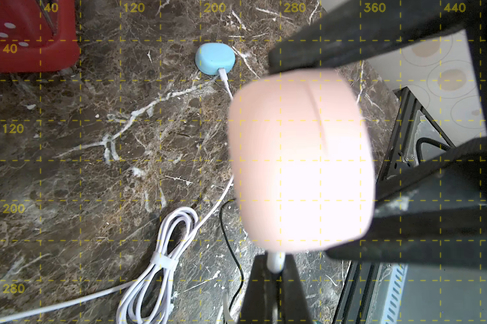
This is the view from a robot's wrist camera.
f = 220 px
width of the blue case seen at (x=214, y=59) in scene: 5.9 centimeters
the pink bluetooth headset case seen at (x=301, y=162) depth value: 4.0 centimeters
